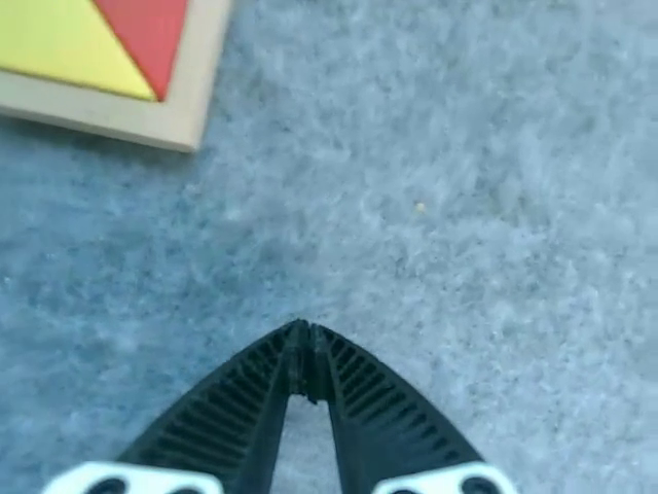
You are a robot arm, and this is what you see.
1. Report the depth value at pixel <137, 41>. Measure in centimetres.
The camera sees pixel <137, 41> at a depth of 12 centimetres.
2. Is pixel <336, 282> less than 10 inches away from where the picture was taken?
yes
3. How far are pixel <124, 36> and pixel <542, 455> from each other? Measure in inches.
The distance of pixel <124, 36> from pixel <542, 455> is about 6 inches.
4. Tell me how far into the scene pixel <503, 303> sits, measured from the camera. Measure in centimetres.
Looking through the camera, pixel <503, 303> is about 14 centimetres away.
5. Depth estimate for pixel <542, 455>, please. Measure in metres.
Pixel <542, 455> appears at a camera distance of 0.14 metres.
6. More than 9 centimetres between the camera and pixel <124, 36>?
yes
